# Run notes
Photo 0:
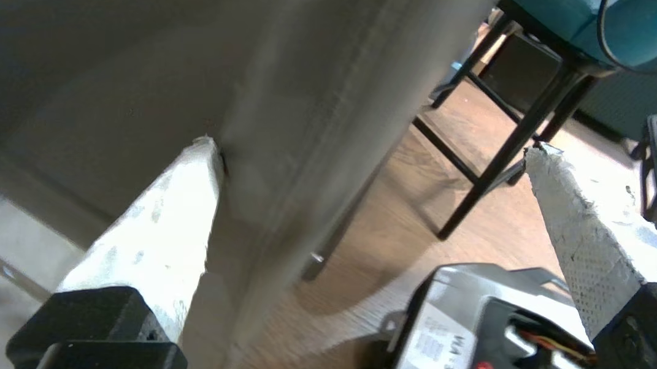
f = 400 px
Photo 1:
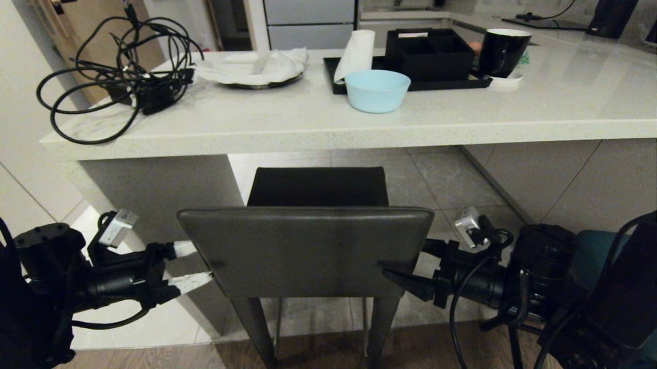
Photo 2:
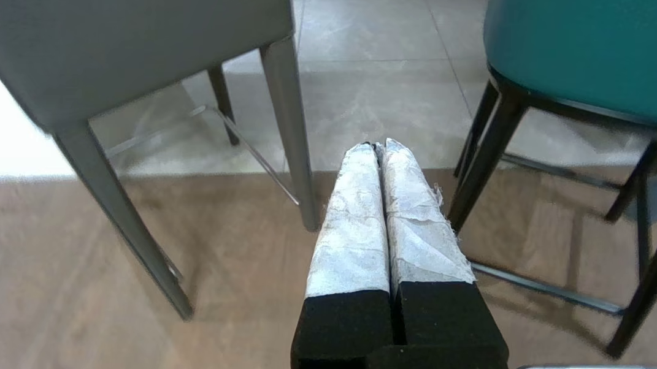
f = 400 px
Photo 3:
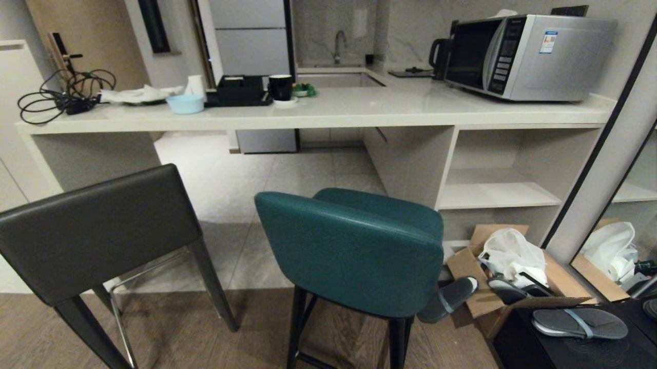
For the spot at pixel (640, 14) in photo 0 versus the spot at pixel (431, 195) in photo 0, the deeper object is the spot at pixel (431, 195) in photo 0.
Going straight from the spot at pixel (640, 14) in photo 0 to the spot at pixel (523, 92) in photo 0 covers 37.3 inches.
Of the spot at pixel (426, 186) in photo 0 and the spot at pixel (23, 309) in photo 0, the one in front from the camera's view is the spot at pixel (23, 309) in photo 0.
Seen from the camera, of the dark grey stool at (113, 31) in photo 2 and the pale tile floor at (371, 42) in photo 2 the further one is the pale tile floor.
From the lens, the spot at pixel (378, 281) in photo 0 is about 35.7 inches away.
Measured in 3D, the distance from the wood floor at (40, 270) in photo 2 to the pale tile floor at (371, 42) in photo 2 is 52.6 inches.
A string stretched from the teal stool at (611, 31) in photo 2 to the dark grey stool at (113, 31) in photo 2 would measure 20.9 inches.
